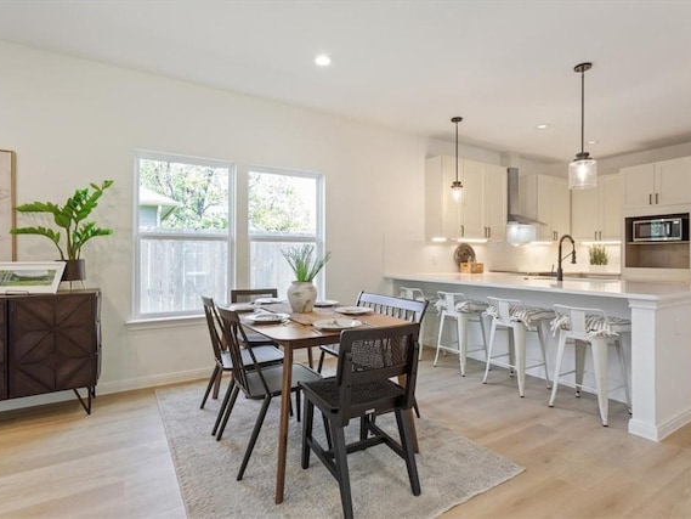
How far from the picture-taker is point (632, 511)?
175cm

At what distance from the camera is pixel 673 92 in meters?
3.61

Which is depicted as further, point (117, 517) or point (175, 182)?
point (175, 182)

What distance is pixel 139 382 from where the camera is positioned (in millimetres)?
3394

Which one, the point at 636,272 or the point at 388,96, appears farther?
the point at 636,272

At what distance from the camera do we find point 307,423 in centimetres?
209

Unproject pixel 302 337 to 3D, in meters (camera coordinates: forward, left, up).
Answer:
(1.91, 0.21, -0.39)

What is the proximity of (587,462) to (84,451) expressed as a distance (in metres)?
3.02

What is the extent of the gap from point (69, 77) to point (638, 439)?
500 cm

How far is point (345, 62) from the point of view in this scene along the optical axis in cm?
314

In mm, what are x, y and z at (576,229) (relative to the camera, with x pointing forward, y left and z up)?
(6351, -3942, 519)

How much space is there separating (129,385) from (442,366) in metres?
3.04

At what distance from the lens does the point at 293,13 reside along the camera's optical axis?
2505 mm

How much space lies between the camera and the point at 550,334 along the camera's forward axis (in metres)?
3.49

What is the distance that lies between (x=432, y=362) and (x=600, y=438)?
1.87m

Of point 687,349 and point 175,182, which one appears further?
point 175,182

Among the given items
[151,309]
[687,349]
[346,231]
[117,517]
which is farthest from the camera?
[346,231]

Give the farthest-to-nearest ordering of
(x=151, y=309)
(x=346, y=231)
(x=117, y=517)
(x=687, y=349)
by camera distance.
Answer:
1. (x=346, y=231)
2. (x=151, y=309)
3. (x=687, y=349)
4. (x=117, y=517)

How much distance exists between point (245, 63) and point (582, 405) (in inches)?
155

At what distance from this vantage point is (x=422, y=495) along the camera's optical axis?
1.86 m

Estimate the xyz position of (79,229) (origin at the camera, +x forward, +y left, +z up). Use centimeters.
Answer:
(315, 221, 25)

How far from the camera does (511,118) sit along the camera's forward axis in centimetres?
437

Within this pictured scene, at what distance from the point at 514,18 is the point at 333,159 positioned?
234cm
